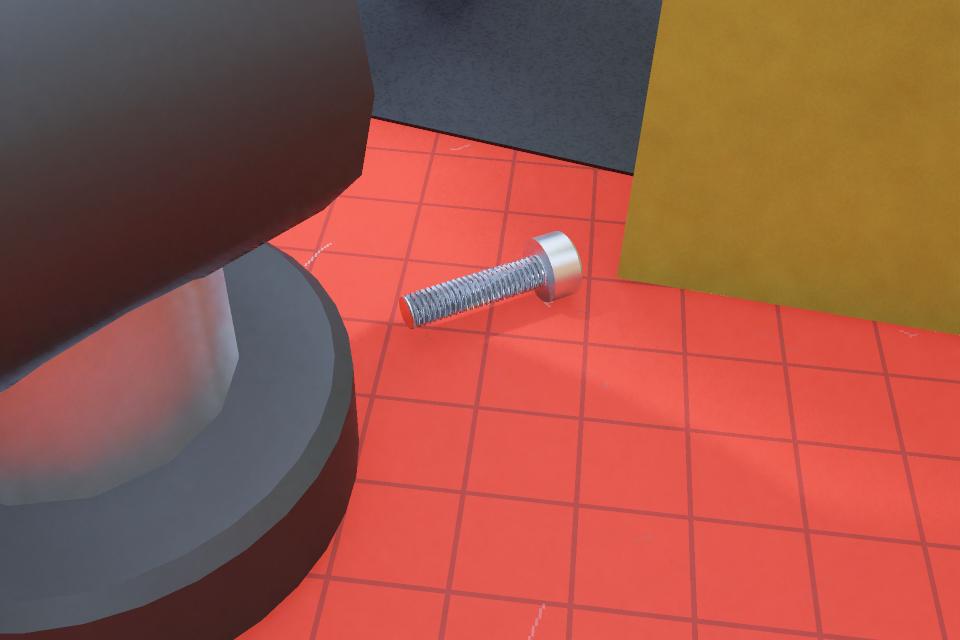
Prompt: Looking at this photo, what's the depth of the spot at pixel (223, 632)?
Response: Estimated at 21.8 cm.

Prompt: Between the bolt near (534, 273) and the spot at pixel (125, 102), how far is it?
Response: I'd say 15.8 cm.

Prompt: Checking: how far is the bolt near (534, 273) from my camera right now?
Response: Approximately 29.6 cm.

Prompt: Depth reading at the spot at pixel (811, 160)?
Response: The spot at pixel (811, 160) sits about 27.1 cm away.

